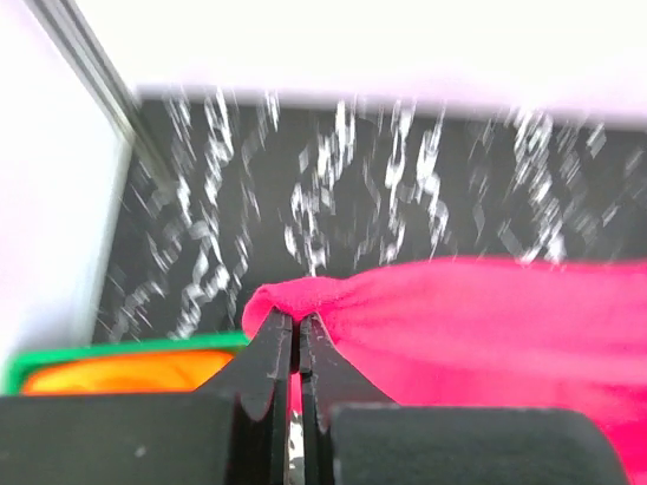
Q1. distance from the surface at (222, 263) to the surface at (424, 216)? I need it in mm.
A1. 247

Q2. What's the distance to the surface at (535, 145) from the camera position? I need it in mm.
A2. 599

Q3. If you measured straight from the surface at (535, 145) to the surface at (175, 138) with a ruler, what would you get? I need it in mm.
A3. 459

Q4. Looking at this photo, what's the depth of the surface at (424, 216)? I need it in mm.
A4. 561

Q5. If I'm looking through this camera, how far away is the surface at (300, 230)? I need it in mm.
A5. 549

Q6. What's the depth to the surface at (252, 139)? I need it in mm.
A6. 587

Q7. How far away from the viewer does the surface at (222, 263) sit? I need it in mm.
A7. 532

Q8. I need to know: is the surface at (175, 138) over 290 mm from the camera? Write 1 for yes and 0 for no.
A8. 1

